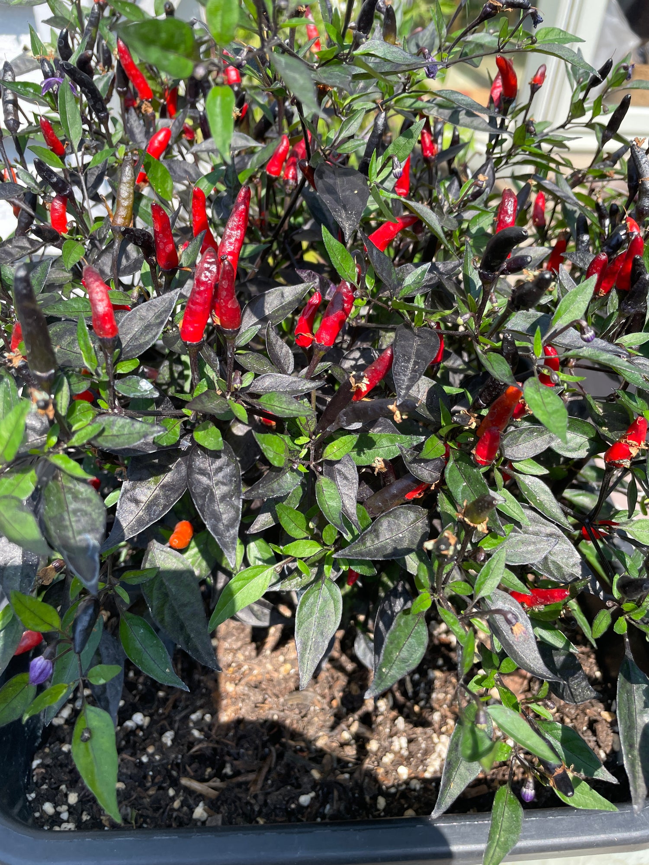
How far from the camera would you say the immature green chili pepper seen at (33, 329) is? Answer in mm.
322 mm
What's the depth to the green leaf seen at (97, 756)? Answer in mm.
346 mm
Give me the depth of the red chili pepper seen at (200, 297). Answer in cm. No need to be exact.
38 cm
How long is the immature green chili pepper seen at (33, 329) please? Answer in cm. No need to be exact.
5 cm
